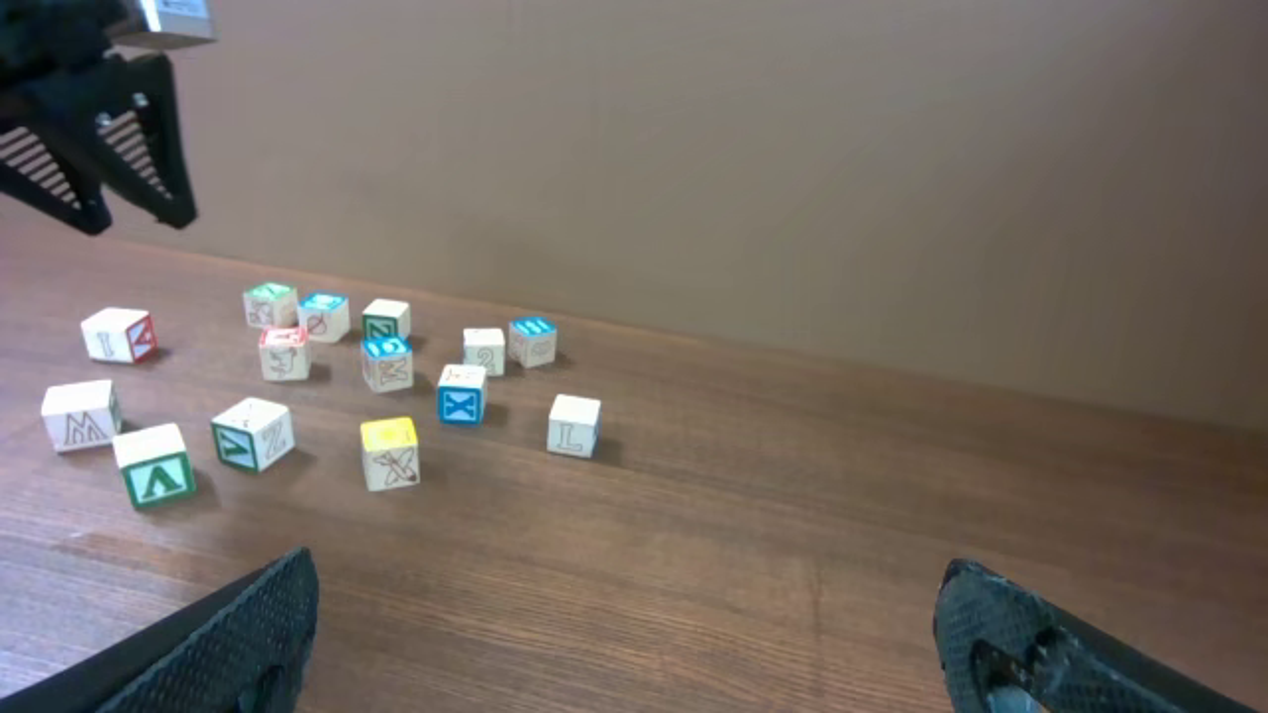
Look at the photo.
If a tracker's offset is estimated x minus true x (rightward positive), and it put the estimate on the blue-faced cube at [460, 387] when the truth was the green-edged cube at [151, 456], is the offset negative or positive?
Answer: positive
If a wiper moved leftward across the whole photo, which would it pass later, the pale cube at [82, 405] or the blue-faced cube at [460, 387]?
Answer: the pale cube
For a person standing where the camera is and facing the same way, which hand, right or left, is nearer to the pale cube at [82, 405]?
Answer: left
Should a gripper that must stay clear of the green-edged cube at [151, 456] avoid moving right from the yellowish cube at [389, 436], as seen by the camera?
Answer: no
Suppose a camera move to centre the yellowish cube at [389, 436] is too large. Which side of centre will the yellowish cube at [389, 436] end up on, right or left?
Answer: right
